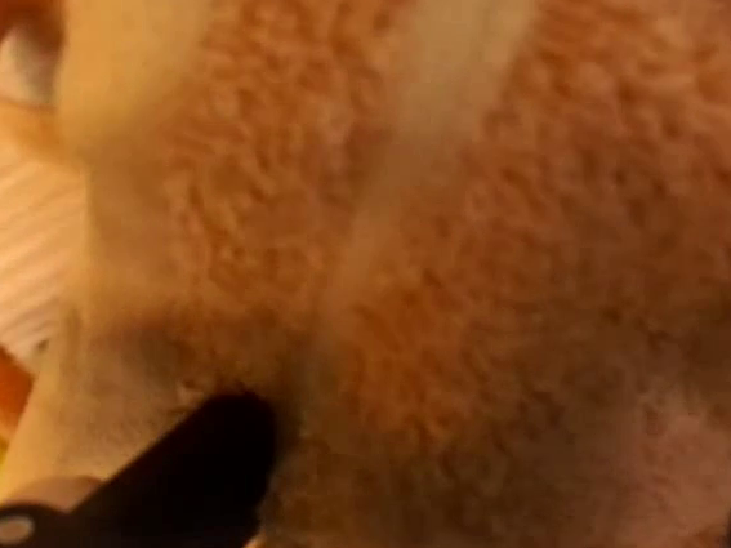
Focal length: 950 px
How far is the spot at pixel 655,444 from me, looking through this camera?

Approximately 12.0 centimetres.

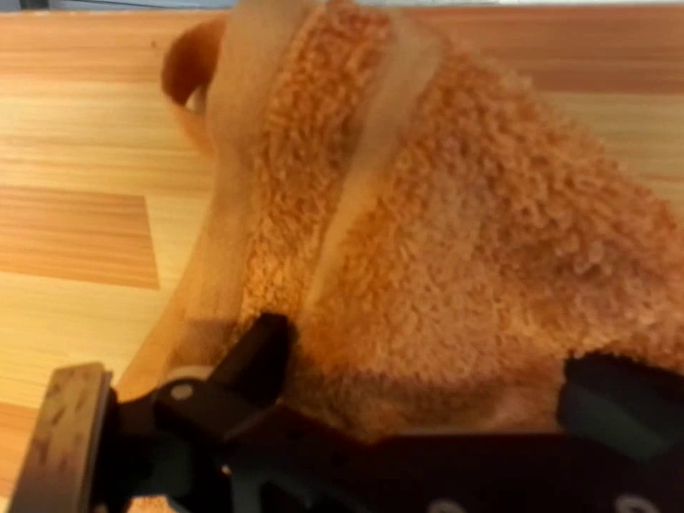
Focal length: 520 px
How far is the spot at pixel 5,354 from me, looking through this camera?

Approximately 18.7 centimetres.

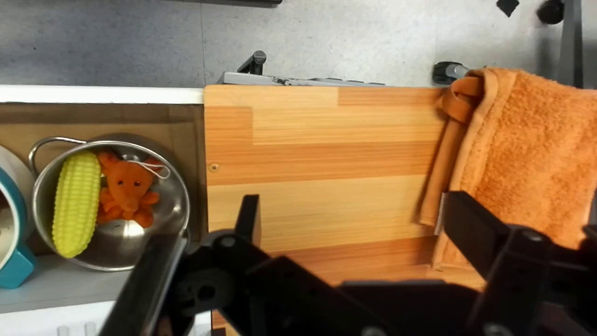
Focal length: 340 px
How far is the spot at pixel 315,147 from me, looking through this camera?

Approximately 27.5 centimetres.

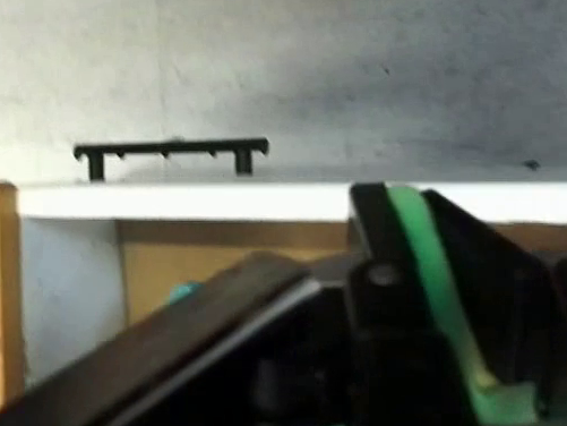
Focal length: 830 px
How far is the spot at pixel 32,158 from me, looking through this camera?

Approximately 108.8 centimetres.

